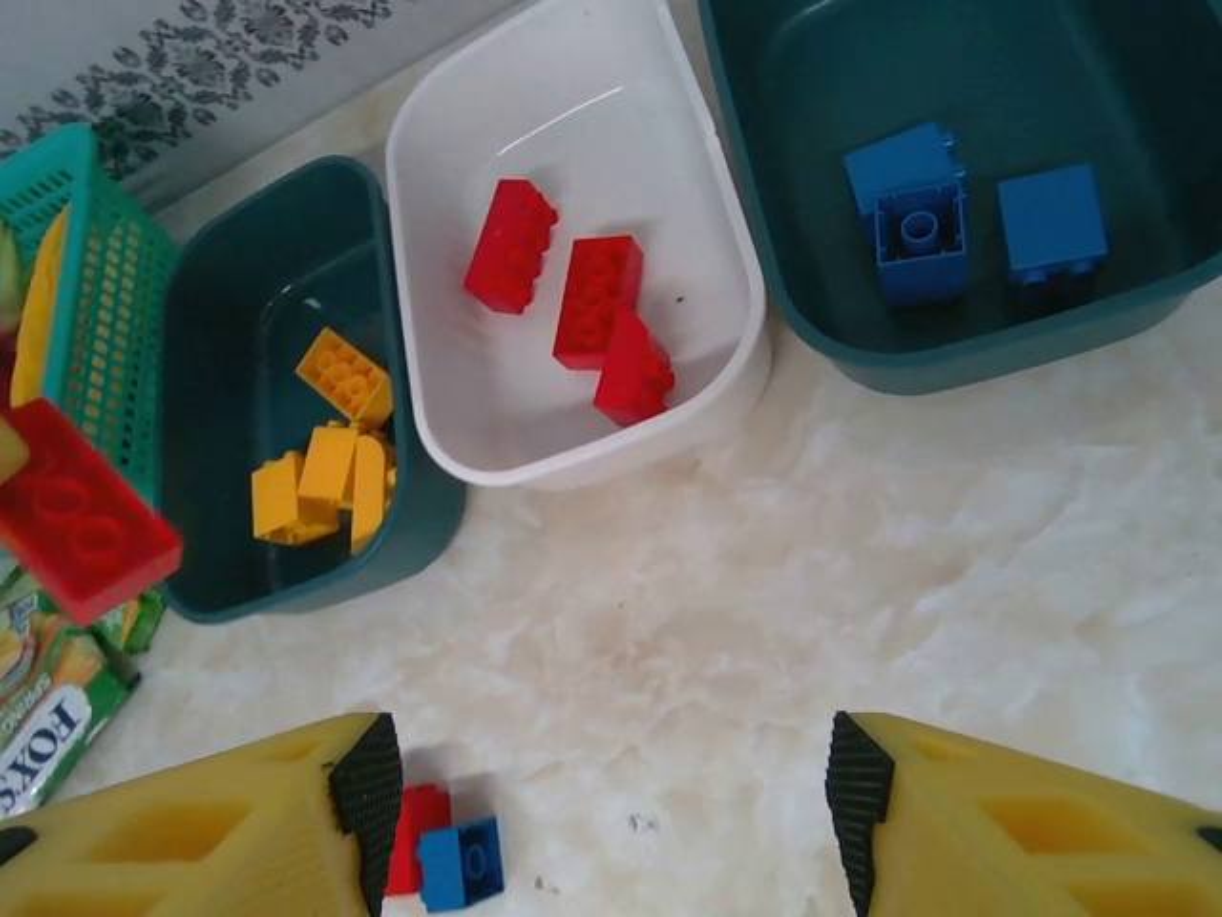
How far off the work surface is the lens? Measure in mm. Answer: The camera is at 321 millimeters.
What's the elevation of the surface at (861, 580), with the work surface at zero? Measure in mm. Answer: It's 0 millimeters up.
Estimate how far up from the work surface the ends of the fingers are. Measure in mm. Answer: I'd estimate 229 millimeters.
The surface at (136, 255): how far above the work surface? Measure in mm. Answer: Its height is 56 millimeters.
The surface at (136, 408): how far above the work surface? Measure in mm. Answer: It's 43 millimeters up.
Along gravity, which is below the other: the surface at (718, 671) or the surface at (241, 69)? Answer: It's the surface at (718, 671).
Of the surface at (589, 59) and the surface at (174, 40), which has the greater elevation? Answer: It's the surface at (174, 40).
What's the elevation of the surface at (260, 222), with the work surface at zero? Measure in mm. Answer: It's 53 millimeters up.
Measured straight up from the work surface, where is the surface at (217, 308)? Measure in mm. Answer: Its height is 38 millimeters.
